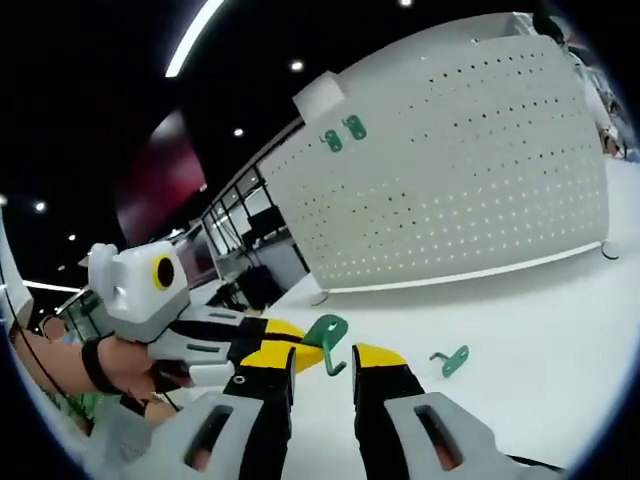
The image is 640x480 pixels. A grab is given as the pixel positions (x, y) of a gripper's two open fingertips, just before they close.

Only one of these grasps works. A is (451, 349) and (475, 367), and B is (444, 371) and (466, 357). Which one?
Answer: A

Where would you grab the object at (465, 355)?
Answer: [[442, 355], [470, 374]]

